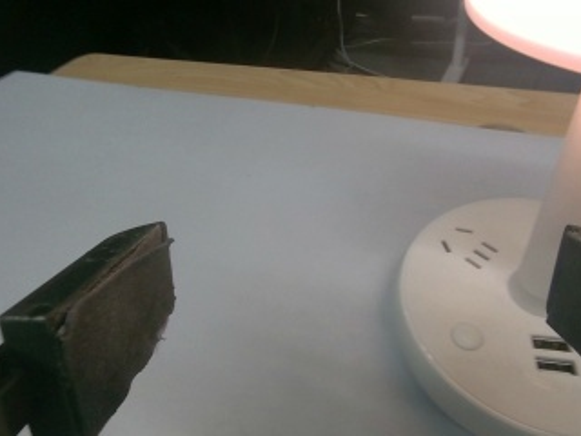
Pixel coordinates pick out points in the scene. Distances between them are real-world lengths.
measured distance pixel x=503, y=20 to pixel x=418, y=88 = 319 millimeters
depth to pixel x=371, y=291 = 205 millimeters
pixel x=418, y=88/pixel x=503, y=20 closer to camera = pixel x=503, y=20
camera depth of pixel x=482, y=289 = 162 millimeters
